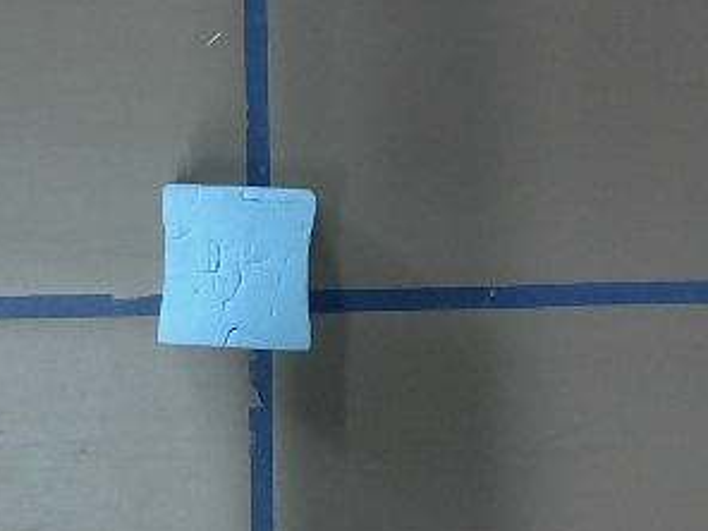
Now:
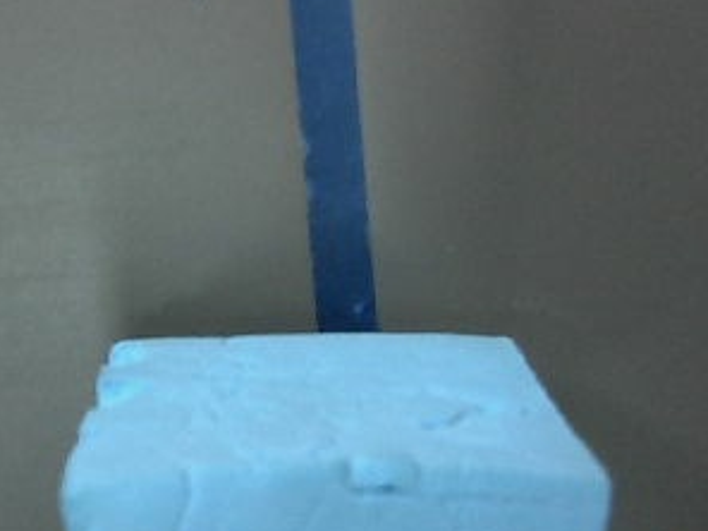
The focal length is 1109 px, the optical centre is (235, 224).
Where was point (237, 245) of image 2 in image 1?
[218, 142]
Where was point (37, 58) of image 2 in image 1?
[147, 65]
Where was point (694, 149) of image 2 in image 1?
[392, 118]
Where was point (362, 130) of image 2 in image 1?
[268, 101]
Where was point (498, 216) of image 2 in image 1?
[318, 138]
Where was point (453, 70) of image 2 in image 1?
[303, 81]
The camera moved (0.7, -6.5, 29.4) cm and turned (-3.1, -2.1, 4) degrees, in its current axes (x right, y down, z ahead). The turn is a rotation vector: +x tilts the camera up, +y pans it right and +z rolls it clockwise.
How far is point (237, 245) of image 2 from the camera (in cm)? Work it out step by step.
Match in image 1: (218, 142)
Lens distortion: small
Corrected for the turn = (218, 142) rotated by (3.1, 2.1, -4) degrees = (251, 81)
Disparity in y = 81 - 245 = -164 px
Pixels from centre = 81 - 224 = -143 px
Depth = (focal length · move down - pixels from centre · move ahead) / disparity = (1109 · (-6.5) - (-143) · 29.4) / (-164) = (-7208.5 - (-4204.2)) / (-164) = -3004.3 / (-164) = 18.3 cm
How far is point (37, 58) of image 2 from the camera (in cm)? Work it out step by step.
Match in image 1: (147, 65)
Lens distortion: small
Corrected for the turn = (147, 65) rotated by (3.1, 2.1, -4) degrees = (174, 9)
Disparity in x = 174 - 37 = 137 px
Pixels from centre = 174 - 235 = -61 px
Depth = (focal length · move right - pixels from centre · move ahead) / disparity = (1109 · 0.7 - (-61) · 29.4) / 137 = (776.3 - (-1793.4)) / 137 = 2569.7 / 137 = 18.8 cm
